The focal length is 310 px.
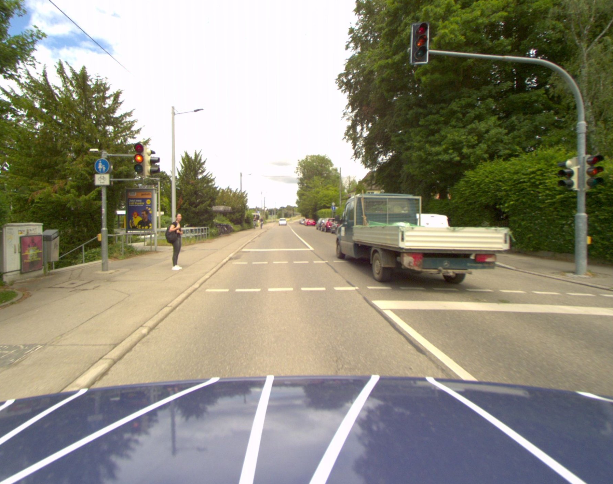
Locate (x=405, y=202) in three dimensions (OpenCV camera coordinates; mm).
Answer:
(2519, -1080, 8526)

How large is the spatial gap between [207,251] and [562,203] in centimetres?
1379

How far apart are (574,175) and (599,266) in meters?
3.49

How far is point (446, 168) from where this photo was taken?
16.0 meters

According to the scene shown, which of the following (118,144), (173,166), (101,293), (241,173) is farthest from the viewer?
(241,173)

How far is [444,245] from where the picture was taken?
5.00m

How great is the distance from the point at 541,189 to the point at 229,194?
33.4m

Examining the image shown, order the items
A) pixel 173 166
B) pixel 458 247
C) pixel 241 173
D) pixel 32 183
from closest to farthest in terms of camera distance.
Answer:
pixel 458 247 → pixel 32 183 → pixel 173 166 → pixel 241 173

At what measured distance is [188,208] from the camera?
72.0 ft

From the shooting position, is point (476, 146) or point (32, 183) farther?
point (476, 146)

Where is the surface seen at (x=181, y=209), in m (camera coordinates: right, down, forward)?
(-9.59, -2.46, 22.46)

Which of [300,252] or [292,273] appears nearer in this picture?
[292,273]

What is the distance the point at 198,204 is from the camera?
2244 centimetres

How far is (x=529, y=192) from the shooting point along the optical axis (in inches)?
487

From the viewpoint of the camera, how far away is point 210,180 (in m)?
22.7

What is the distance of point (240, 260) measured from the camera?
1229 centimetres

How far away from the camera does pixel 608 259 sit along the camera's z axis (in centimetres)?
1022

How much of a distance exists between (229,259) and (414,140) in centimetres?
1254

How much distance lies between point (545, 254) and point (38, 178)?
16.5m

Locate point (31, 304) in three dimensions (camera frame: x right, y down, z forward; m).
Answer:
(-5.40, 1.23, 5.58)

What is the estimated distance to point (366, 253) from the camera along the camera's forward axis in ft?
27.8

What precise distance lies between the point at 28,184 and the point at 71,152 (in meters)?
1.79

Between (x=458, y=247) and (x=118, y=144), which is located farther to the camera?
(x=118, y=144)
